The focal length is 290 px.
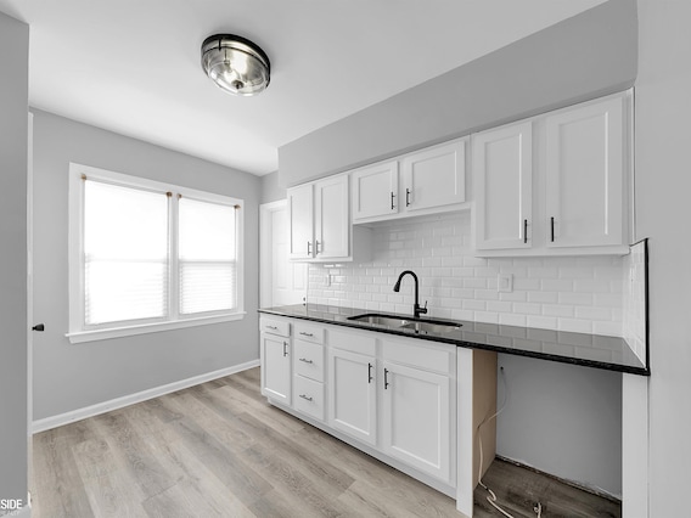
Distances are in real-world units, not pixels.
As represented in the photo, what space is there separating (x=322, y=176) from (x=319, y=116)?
0.54 m

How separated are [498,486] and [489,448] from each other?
22 cm

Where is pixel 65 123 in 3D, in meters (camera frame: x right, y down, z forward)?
(-2.52, -1.21, 2.58)

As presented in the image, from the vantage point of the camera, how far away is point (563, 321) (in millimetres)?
1865

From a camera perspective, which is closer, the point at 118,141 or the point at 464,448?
the point at 464,448

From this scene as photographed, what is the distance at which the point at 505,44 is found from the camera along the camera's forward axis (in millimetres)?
1767

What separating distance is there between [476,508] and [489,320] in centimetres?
111

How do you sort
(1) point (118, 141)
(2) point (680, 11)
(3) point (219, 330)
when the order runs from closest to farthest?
(2) point (680, 11) → (1) point (118, 141) → (3) point (219, 330)

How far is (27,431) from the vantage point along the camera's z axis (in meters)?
1.54

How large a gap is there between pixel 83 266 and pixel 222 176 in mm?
1813

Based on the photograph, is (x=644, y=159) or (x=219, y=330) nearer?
(x=644, y=159)

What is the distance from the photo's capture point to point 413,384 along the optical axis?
187 cm

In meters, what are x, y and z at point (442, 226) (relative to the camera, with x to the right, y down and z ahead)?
(0.79, -0.26, 2.43)

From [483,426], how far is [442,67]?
2.35m

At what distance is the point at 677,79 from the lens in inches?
28.9

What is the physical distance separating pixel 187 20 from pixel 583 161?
7.38ft

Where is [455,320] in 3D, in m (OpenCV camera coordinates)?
(0.85, 0.48, 2.31)

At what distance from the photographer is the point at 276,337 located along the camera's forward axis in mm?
2786

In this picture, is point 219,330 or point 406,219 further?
point 219,330

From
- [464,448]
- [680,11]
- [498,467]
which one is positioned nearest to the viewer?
[680,11]

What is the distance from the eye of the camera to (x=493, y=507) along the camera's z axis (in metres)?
1.67

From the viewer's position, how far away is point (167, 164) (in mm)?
3277

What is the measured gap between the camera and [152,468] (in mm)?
1966
